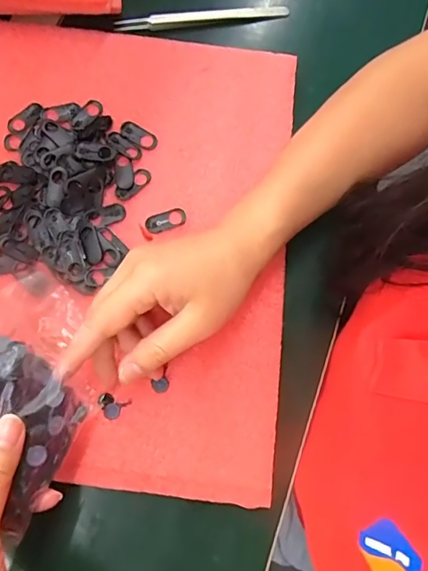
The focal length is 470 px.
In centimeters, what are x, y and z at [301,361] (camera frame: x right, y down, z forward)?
(6.3, 5.5, 35.5)

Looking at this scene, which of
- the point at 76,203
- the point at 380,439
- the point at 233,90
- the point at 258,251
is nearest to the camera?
the point at 380,439

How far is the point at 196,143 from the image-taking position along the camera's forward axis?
366 mm

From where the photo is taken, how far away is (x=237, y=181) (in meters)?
0.36

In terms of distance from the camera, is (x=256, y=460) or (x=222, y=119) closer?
(x=256, y=460)

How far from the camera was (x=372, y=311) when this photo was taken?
27.4cm

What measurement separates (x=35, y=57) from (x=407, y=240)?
0.32 metres

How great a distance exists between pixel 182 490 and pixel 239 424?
5.6cm

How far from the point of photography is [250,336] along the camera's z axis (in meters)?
0.34

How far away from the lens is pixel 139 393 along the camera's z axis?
0.32m

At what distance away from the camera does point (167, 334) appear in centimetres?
27.8

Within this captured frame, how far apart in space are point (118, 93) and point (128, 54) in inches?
1.58

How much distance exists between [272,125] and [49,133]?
0.18 m

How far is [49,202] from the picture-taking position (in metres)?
0.34

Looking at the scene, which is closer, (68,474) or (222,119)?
(68,474)

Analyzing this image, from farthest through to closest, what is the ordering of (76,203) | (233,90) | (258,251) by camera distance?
(233,90)
(76,203)
(258,251)

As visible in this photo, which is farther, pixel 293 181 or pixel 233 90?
pixel 233 90

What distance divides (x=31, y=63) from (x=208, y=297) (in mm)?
258

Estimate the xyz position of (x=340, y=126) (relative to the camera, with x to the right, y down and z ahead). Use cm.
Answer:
(8.8, -11.2, 33.1)

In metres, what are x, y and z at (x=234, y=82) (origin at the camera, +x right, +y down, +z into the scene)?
(0.016, -0.169, 0.383)

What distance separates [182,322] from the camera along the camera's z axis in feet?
0.91

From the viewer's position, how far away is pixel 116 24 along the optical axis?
384 millimetres

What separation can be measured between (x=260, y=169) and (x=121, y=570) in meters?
0.30
